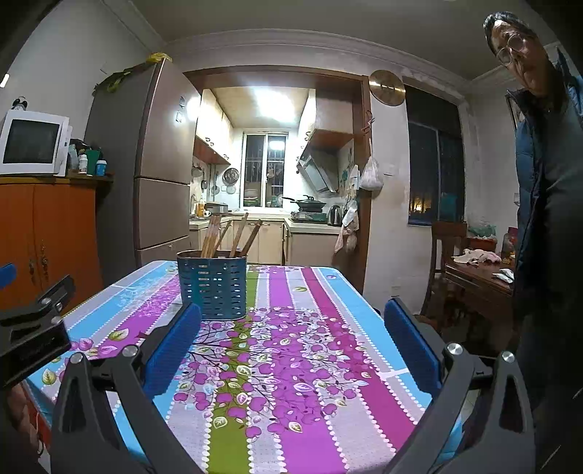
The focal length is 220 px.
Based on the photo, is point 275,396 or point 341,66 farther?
point 341,66

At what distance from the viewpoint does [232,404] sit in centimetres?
22.8

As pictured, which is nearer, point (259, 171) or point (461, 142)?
point (461, 142)

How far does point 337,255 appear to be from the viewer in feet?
6.397

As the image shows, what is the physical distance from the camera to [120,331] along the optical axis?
328 millimetres

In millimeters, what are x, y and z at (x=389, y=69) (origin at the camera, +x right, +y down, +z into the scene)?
(875, -1560, 1442)

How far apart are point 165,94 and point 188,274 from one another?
3.587 ft

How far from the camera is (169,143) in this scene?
1.048m

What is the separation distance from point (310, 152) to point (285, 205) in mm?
1558

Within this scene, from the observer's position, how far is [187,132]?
1228 millimetres

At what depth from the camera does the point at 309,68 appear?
4.641ft

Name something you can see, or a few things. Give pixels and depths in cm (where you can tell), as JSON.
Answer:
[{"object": "wooden side table", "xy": [481, 277], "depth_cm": 69.3}, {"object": "chopsticks", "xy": [212, 237], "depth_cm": 48.7}, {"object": "person", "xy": [547, 219]}]

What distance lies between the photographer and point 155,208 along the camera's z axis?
1.006 m

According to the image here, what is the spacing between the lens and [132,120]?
0.813 m

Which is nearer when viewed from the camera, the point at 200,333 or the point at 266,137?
the point at 200,333

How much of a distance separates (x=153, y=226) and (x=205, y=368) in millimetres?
968

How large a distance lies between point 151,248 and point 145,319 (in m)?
0.734

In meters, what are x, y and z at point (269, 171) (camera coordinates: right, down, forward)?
(-0.410, -1.230, 3.810)
